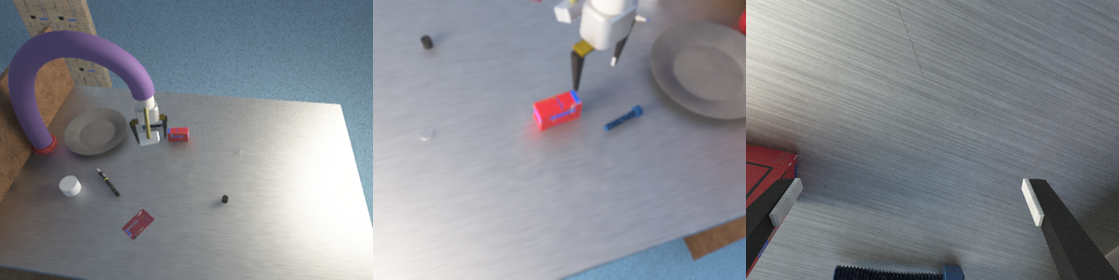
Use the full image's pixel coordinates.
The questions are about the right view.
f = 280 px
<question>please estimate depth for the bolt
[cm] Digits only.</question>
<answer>16.3</answer>
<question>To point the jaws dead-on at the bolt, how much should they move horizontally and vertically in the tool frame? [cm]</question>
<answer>left 2.9 and down 8.0</answer>
